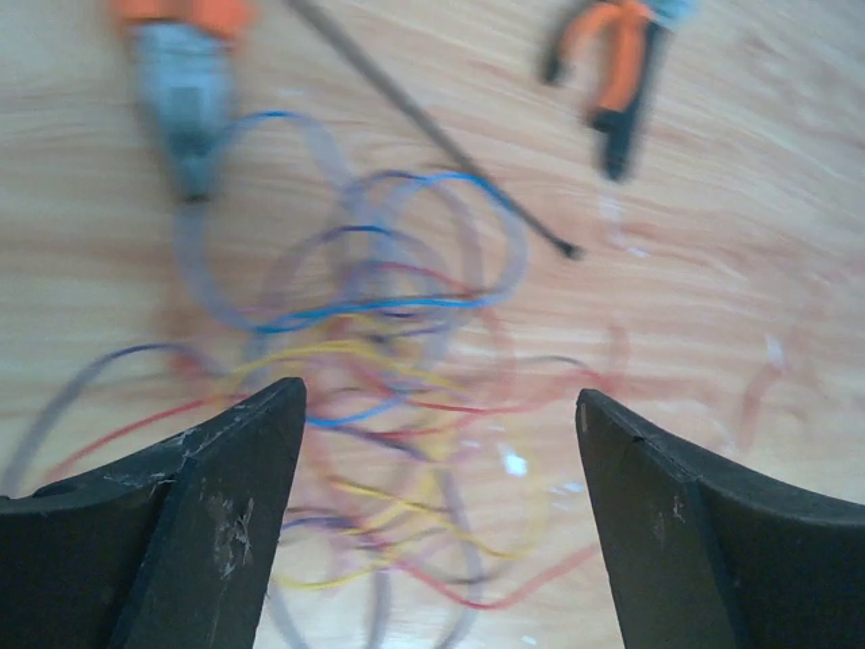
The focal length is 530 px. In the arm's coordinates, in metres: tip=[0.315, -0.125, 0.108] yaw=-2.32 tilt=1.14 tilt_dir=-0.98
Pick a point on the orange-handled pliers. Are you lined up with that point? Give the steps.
Orange-handled pliers: pixel (184, 39)
Where the gripper would land if lowered straight down: (342, 410)
Gap right in the picture ~ -0.081 m
Gap up in the picture ~ 0.137 m
Picture right, in the arm's axes = (cos(yaw), sin(yaw)) = (cos(-2.32), sin(-2.32)) = (-0.681, -0.732)
Picture up, in the arm's axes = (-sin(yaw), cos(yaw)) = (0.732, -0.681)
Move = gap right * picture right + gap up * picture up = -0.081 * (-0.681, -0.732) + 0.137 * (0.732, -0.681) = (0.155, -0.034) m
Target = tip + move = (0.315, -0.125) + (0.155, -0.034) = (0.470, -0.159) m
Distance to move = sqrt(0.155**2 + (-0.034)**2) = 0.159 m
Lined up (within 0.02 m)? 0.159 >= 0.02, so no
